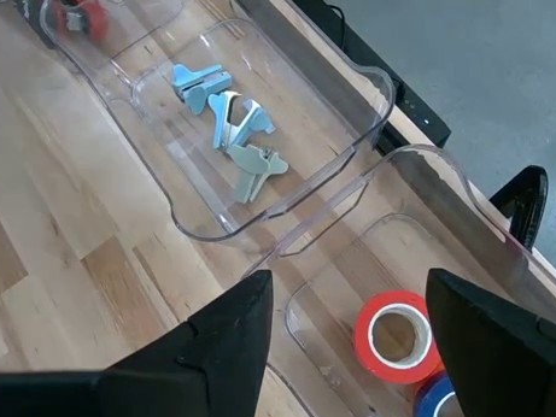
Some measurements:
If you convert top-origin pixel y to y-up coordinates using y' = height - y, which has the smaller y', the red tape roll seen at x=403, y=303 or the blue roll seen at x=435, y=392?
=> the blue roll
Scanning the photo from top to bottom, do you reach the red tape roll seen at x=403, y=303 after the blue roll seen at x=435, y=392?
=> no
